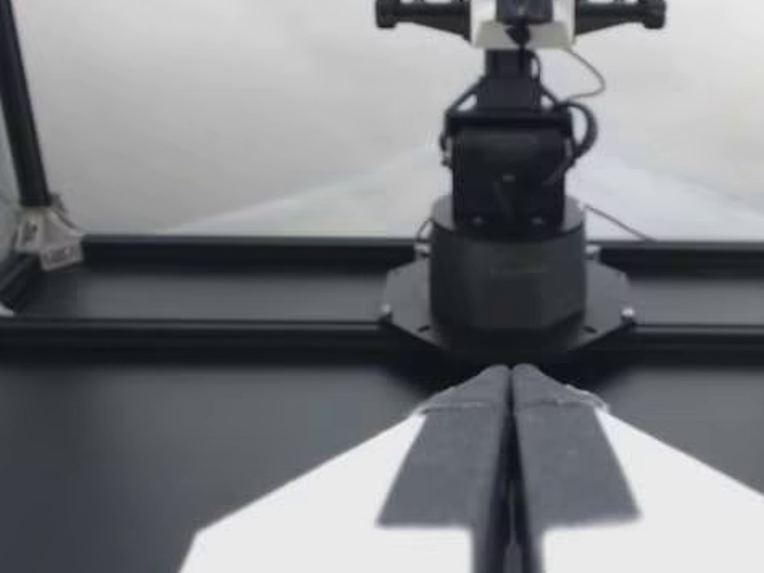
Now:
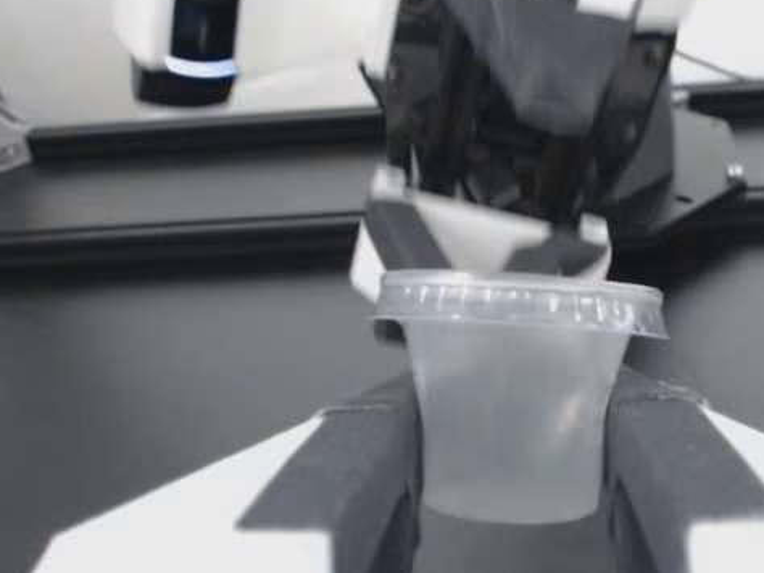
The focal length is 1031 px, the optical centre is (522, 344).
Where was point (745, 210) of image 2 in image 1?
[634, 341]
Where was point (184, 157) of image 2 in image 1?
[208, 267]
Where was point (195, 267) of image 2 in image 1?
[229, 355]
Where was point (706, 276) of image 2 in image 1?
[605, 386]
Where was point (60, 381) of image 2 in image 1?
[137, 433]
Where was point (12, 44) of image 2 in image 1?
[65, 164]
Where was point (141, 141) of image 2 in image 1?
[172, 251]
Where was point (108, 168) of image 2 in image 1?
[147, 272]
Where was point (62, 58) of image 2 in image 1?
[105, 178]
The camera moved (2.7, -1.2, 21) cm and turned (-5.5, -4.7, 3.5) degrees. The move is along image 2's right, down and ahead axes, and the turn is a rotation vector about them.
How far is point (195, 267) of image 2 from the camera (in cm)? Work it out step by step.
Same point in image 1: (229, 355)
Lens distortion: small
Corrected for the turn = (229, 355) rotated by (5.5, 4.7, -3.5) degrees = (316, 272)
Parallax in x = 316 - 195 = 121 px
Pixels from centre = 316 - 522 = -206 px
Depth = (focal length * move right - pixels from centre * move ahead) / parallax = (1031 * 2.7 - (-206) * 21) / 121 = (2783.7 - (-4326)) / 121 = 7109.7 / 121 = 58.8 cm
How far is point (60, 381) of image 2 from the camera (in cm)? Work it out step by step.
Same point in image 1: (137, 433)
Lens distortion: small
Corrected for the turn = (137, 433) rotated by (5.5, 4.7, -3.5) degrees = (235, 353)
Parallax in x = 235 - 60 = 175 px
Pixels from centre = 235 - 522 = -287 px
Depth = (focal length * move right - pixels from centre * move ahead) / parallax = (1031 * 2.7 - (-287) * 21) / 175 = (2783.7 - (-6027)) / 175 = 8810.7 / 175 = 50.3 cm
